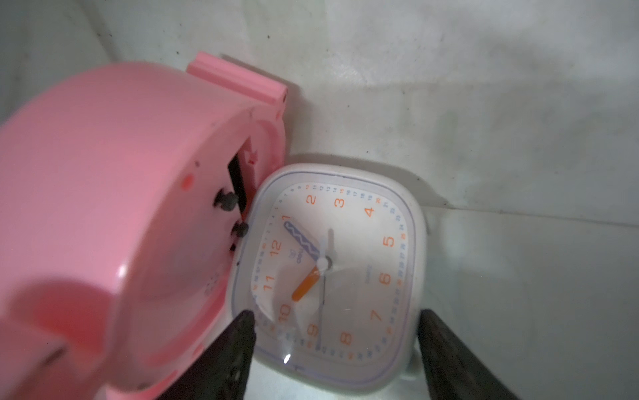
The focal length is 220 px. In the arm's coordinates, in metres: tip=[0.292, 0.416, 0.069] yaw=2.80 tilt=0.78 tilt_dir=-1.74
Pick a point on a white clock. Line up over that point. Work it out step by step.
White clock: at (331, 270)
Going straight down, the gripper lands at: (333, 318)
Error right in the image ~ -0.001 m
Error up in the image ~ 0.020 m
Image right, in the arm's axes = (cos(yaw), sin(yaw)) = (cos(2.80), sin(2.80)) = (-0.942, 0.335)
Image up, in the arm's axes = (-sin(yaw), cos(yaw)) = (-0.335, -0.942)
Move = error right * image right + error up * image up = -0.001 * (-0.942, 0.335) + 0.020 * (-0.335, -0.942) = (-0.006, -0.019) m
Goal = tip + move = (0.292, 0.416) + (-0.006, -0.019) = (0.286, 0.397) m
Distance to move = sqrt((-0.006)**2 + (-0.019)**2) = 0.01992 m
Lined up to begin with (within 0.02 m)? 0.01992 < 0.02, so yes
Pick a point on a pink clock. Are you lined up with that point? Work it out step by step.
Pink clock: at (103, 208)
Going straight down, the gripper lands at: (333, 318)
Error right in the image ~ -0.048 m
Error up in the image ~ 0.033 m
Image right, in the arm's axes = (cos(yaw), sin(yaw)) = (cos(2.80), sin(2.80)) = (-0.942, 0.335)
Image up, in the arm's axes = (-sin(yaw), cos(yaw)) = (-0.335, -0.942)
Move = error right * image right + error up * image up = -0.048 * (-0.942, 0.335) + 0.033 * (-0.335, -0.942) = (0.034, -0.047) m
Goal = tip + move = (0.292, 0.416) + (0.034, -0.047) = (0.326, 0.369) m
Distance to move = sqrt(0.034**2 + (-0.047)**2) = 0.058 m
Lined up (within 0.02 m)? 0.058 >= 0.02, so no
